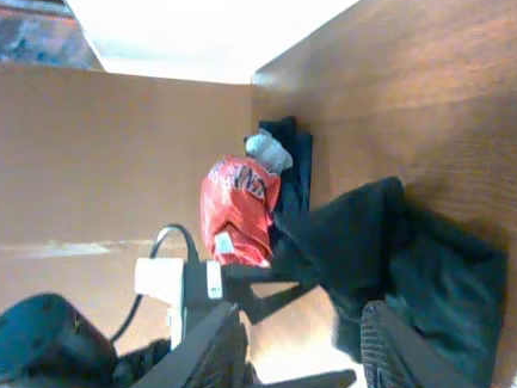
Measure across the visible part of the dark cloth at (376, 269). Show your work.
Physical size ~ 18.9 cm
Opposite edges: (276, 247), (502, 297)
Size in the image = sqrt((502 - 276)**2 + (297 - 247)**2) = 231 px
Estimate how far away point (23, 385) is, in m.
0.225
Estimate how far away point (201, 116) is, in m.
0.956
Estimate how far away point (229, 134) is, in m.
0.986
